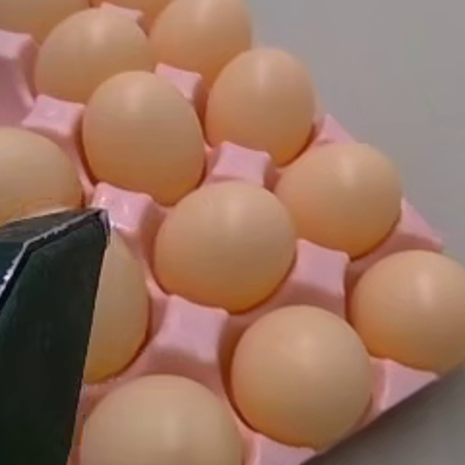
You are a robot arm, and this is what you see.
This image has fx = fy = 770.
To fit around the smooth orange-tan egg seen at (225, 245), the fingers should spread 4 centimeters.
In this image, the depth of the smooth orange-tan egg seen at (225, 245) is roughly 22 centimeters.
